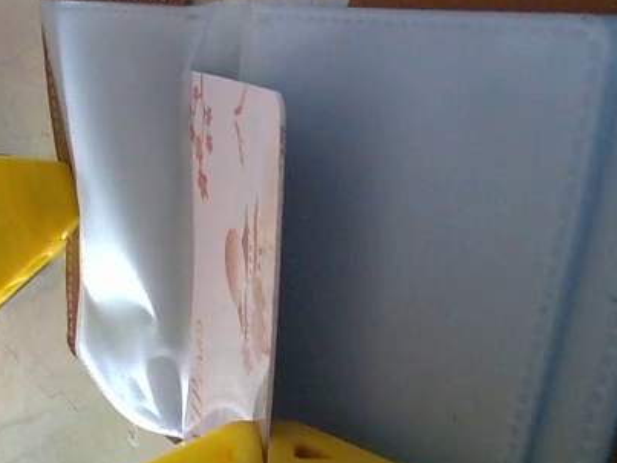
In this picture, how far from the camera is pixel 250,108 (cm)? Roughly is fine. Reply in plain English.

Along the camera's viewing axis, pixel 250,108 is 9 cm out.

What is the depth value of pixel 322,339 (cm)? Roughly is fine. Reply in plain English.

From the lens, pixel 322,339 is about 10 cm away.

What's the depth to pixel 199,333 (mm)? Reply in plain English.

The distance between the lens and pixel 199,333 is 120 mm.

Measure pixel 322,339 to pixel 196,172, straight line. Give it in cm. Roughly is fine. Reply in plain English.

The actual distance between pixel 322,339 and pixel 196,172 is close to 4 cm.

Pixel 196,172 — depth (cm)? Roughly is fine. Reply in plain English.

The distance between the lens and pixel 196,172 is 11 cm.

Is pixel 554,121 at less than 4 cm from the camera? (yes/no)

No

